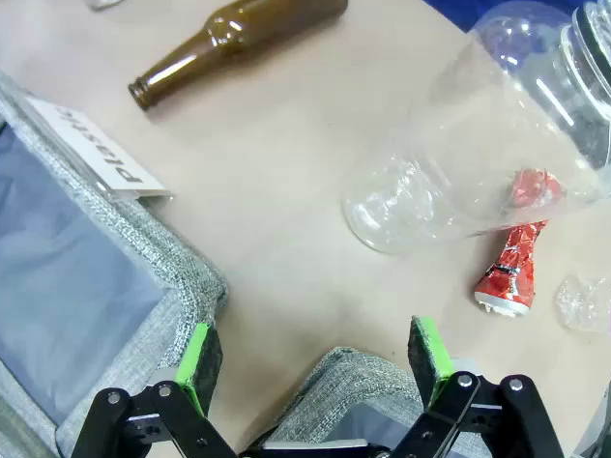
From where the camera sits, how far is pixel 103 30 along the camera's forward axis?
265 millimetres

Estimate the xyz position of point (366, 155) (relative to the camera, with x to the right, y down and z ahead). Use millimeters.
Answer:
(50, -60, 279)

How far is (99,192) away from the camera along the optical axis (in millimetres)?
153

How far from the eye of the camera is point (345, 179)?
274 mm

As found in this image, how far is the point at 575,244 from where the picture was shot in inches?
11.90

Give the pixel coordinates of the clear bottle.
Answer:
(459, 144)

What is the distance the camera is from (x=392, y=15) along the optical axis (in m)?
0.310

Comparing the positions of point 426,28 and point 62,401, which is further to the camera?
point 426,28

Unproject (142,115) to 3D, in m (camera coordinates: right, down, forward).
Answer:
(-0.134, -0.094, 0.258)

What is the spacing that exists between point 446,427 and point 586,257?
0.362 m

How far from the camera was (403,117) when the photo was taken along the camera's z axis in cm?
29.1

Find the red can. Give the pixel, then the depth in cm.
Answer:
(509,276), 23.6 cm

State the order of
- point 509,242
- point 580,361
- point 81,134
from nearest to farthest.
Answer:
point 81,134 < point 509,242 < point 580,361

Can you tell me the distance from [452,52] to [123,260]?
1.189 feet

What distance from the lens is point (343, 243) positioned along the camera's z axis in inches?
10.46

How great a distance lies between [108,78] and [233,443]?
322 mm

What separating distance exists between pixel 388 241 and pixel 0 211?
33.2 centimetres

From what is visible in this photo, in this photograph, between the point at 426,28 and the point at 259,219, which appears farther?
the point at 426,28

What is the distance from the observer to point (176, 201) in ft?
0.829
